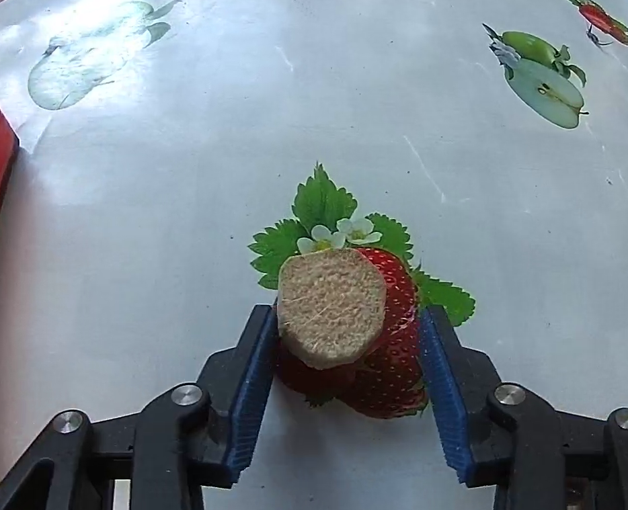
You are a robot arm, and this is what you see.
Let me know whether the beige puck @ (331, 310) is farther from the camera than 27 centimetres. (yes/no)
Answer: No.
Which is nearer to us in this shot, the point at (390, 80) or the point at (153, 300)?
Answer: The point at (153, 300).
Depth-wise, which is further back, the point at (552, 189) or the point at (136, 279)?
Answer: The point at (552, 189).
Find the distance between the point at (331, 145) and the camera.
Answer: 16.8 centimetres.
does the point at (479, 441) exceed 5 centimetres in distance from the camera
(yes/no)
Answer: Yes.
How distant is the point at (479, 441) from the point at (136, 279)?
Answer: 11.8 centimetres.
